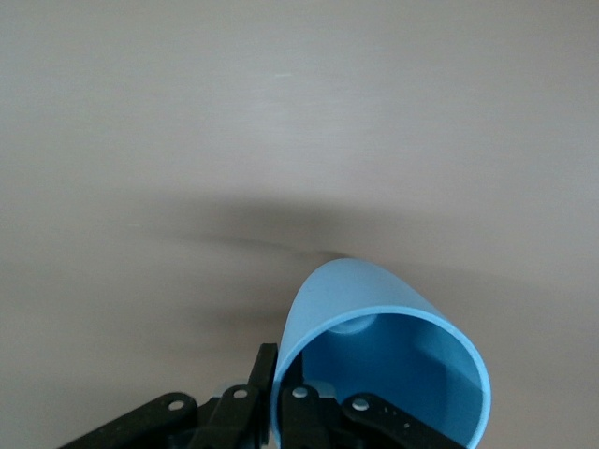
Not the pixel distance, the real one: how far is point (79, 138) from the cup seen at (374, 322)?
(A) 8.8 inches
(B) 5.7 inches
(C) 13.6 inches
(A) 8.8 inches
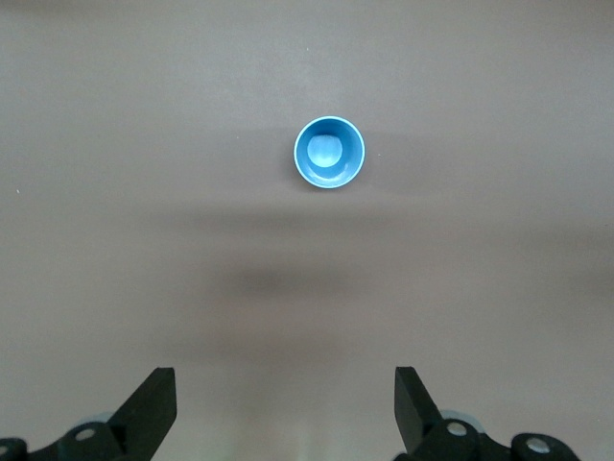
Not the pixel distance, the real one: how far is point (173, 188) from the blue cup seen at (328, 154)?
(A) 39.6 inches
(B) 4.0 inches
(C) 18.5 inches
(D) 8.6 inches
(D) 8.6 inches
